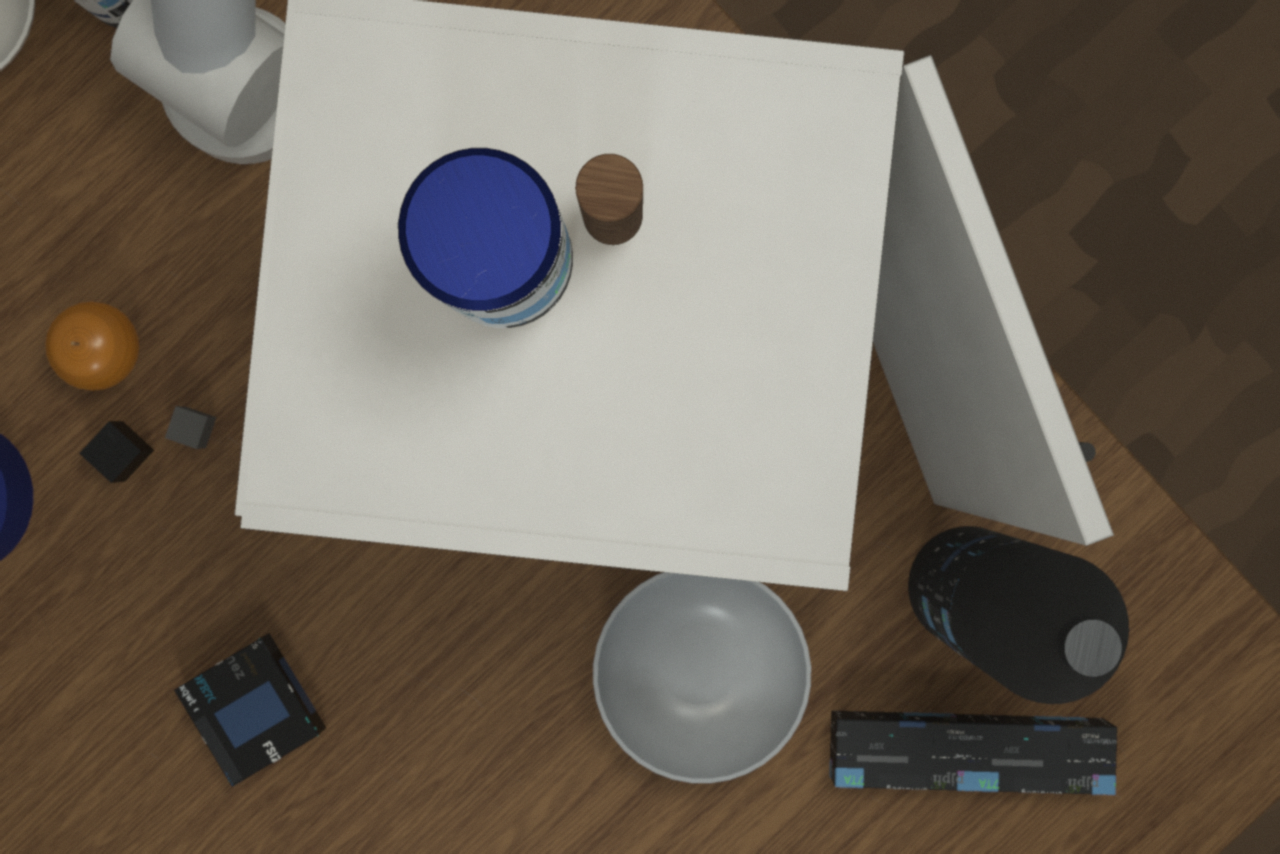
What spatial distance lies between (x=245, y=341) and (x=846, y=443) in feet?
1.807

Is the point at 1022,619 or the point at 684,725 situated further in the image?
the point at 684,725

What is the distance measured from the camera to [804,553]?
0.743m

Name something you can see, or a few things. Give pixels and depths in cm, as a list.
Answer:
- block [116,451]: 109.8 cm

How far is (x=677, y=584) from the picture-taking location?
1.106 metres

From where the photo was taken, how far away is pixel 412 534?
2.436ft

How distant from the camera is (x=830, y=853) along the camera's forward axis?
1130 mm

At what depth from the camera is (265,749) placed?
1102mm

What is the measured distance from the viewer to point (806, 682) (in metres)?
1.076

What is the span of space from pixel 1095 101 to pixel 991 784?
1.095m

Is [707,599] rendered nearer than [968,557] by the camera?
No

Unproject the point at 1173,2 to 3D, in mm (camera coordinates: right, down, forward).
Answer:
(659, -524, 1914)

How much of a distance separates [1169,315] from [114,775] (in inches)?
53.49

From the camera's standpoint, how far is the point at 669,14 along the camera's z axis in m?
1.129

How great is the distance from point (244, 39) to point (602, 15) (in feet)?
0.904

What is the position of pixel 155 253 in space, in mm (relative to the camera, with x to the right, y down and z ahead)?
(-353, -126, 1129)

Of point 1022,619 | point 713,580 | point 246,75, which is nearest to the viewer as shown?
point 1022,619

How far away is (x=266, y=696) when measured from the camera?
1.102 meters
